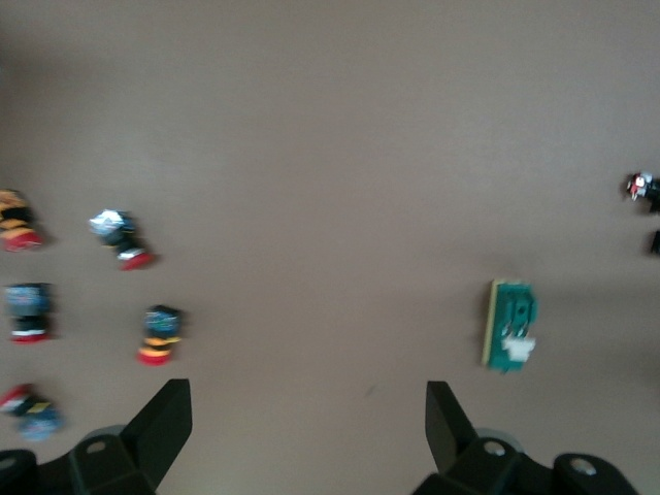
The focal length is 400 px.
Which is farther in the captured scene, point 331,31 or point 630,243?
point 630,243

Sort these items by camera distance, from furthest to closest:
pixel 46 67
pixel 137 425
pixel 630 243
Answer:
1. pixel 630 243
2. pixel 46 67
3. pixel 137 425

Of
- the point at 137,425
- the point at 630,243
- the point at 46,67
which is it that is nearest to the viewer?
the point at 137,425

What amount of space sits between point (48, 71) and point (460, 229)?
572 mm

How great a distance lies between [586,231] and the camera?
557 mm

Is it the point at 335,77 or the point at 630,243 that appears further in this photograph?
the point at 630,243

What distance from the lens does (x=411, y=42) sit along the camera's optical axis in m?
0.512

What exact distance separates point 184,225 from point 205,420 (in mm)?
282

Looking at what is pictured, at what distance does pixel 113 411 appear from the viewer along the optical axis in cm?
56.7

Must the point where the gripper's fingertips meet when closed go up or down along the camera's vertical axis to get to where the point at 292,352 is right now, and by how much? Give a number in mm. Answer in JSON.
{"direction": "down", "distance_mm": 79}

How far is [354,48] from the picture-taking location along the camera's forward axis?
1.675 ft

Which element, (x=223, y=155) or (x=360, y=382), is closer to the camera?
(x=223, y=155)

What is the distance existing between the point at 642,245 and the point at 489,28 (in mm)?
372

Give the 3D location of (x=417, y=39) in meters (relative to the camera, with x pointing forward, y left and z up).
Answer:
(0.512, -0.108, 0.274)

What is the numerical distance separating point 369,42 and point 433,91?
0.103 metres

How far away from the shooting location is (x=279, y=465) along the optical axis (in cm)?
58.8

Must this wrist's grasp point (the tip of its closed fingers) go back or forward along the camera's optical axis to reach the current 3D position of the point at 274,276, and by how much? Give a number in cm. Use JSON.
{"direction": "forward", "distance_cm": 38.4}

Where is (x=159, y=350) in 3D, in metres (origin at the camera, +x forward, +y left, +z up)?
(0.532, 0.232, -0.131)

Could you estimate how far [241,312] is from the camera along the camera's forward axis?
1.816 feet

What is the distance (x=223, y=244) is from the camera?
54.0 cm

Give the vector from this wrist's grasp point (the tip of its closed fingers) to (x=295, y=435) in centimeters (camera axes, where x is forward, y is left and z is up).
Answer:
(41.8, 4.5, -20.7)

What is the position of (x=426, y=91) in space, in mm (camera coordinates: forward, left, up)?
(522, -122, 211)

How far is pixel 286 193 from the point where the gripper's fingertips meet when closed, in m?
0.398

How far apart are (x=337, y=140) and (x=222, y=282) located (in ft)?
0.807

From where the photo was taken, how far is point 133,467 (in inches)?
3.86

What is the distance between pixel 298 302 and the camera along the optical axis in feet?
1.820

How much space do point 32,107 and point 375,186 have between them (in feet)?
1.485
